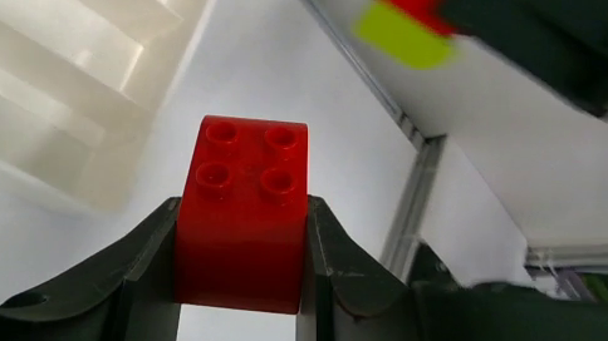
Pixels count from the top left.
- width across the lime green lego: 0.8 inches.
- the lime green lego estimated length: 1.8 inches.
